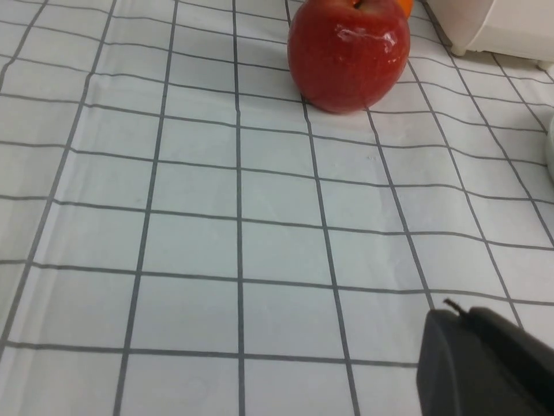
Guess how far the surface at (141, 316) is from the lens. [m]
0.216m
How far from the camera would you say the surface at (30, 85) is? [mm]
306mm
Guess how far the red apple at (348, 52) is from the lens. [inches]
12.5in
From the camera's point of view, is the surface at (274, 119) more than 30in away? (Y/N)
N
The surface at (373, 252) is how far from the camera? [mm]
277mm
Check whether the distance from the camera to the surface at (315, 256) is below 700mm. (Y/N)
Y
